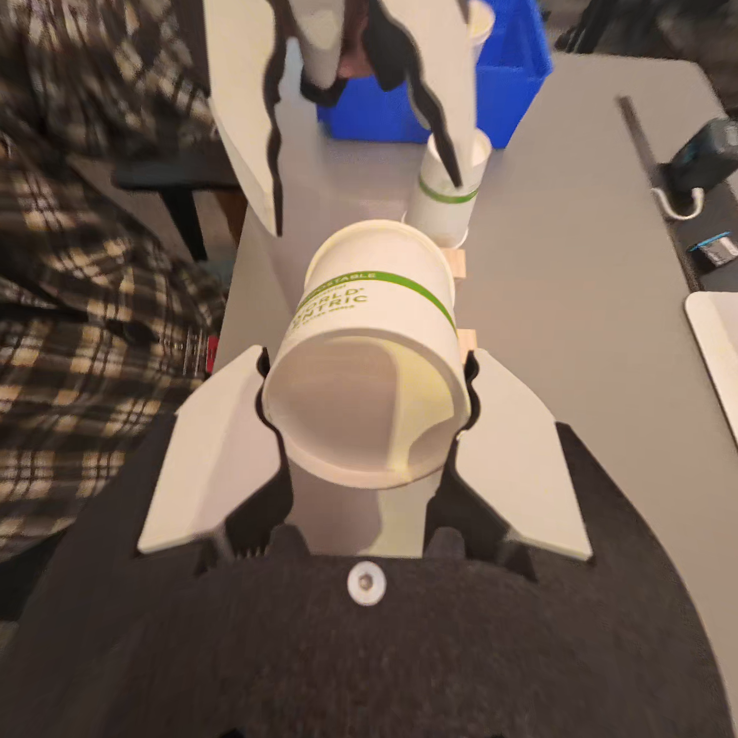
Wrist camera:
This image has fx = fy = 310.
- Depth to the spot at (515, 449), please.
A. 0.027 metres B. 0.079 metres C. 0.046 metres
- B. 0.079 metres
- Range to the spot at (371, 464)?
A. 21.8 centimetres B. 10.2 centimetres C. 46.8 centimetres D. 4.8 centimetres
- B. 10.2 centimetres
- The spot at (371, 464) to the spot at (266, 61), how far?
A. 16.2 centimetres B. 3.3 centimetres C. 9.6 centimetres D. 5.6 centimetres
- A. 16.2 centimetres
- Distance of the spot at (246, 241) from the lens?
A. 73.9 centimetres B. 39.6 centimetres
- B. 39.6 centimetres
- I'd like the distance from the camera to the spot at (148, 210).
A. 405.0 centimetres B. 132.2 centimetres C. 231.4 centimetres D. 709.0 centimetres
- B. 132.2 centimetres
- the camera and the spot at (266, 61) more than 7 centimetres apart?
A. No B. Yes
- B. Yes
